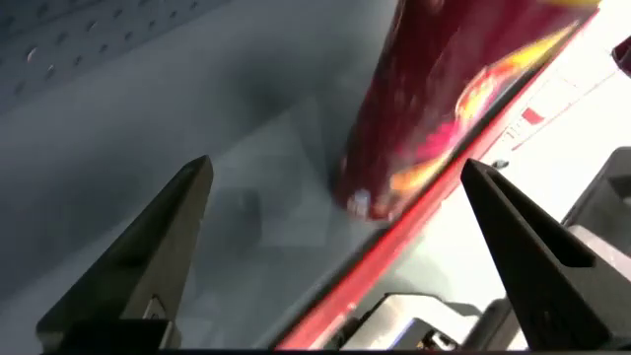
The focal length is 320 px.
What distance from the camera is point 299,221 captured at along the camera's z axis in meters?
0.255

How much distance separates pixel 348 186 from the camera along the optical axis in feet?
0.796

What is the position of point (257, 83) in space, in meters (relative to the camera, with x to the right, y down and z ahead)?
(-0.053, -0.097, 0.311)

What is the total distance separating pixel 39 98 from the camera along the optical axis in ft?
0.920

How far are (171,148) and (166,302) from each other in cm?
21.3

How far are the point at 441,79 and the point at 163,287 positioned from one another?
12.4cm

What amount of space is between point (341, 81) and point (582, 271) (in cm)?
27.6

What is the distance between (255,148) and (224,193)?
0.049m

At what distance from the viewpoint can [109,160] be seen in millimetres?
262

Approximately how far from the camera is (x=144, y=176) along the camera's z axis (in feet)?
0.851

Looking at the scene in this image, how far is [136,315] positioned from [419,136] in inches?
5.56

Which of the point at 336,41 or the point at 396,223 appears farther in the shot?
the point at 336,41

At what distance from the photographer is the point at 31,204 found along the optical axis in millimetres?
240

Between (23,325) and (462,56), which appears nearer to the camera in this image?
(462,56)

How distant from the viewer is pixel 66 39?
0.271 m

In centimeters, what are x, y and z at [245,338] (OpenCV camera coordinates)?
(-4.5, 10.3, 21.6)

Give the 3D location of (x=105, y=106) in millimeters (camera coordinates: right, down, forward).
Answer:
(-183, -69, 284)

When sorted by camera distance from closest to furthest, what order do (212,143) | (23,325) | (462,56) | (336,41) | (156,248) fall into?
(156,248), (462,56), (23,325), (212,143), (336,41)

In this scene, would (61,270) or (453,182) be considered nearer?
(61,270)

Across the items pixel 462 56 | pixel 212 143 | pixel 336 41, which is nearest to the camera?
pixel 462 56

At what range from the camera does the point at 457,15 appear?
111 millimetres

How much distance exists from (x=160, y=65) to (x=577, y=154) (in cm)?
184.5

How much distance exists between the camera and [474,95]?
0.134 m
